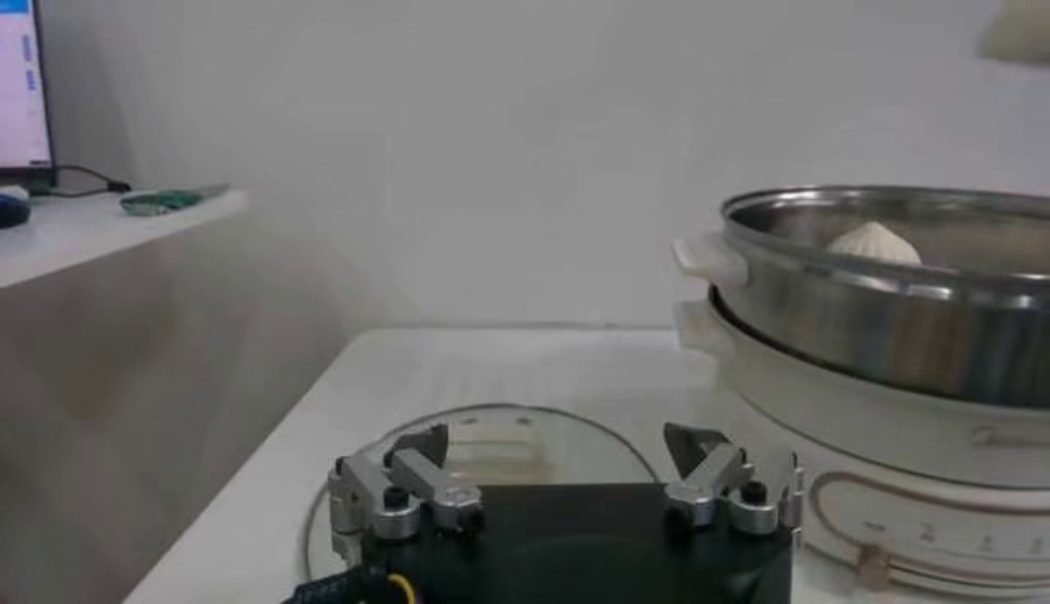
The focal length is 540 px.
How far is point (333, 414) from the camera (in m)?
0.570
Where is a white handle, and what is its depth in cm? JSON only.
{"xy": [709, 261], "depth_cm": 38.9}
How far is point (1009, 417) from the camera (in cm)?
28.6
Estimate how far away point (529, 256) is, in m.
0.741
